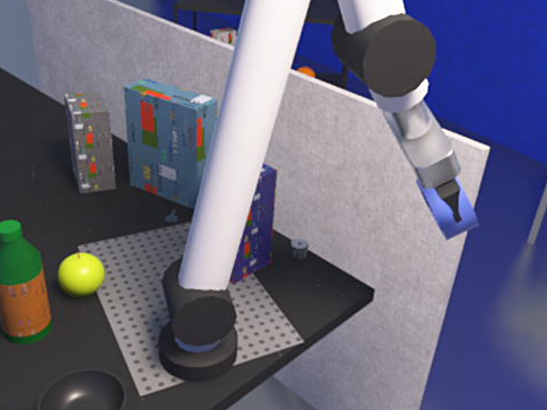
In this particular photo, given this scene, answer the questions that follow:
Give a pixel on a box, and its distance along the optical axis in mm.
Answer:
[90, 141], 1182 mm

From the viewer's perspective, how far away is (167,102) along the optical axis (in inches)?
44.11

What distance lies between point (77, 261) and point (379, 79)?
1.797 ft

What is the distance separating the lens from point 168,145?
1.165m

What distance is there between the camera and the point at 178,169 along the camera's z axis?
1.180 meters

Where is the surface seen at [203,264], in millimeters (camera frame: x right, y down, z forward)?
(-85, 73, 767)

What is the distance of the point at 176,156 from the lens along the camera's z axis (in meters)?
1.167

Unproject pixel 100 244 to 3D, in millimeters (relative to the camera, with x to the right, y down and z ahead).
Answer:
(-298, 68, 1090)

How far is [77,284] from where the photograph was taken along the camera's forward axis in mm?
936

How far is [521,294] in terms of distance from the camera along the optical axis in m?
2.256

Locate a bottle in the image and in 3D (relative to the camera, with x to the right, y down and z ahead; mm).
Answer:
[18,286], at (-332, 106, 831)

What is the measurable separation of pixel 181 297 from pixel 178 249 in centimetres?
31.7

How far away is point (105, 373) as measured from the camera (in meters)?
0.807

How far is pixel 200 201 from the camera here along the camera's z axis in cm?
74.4
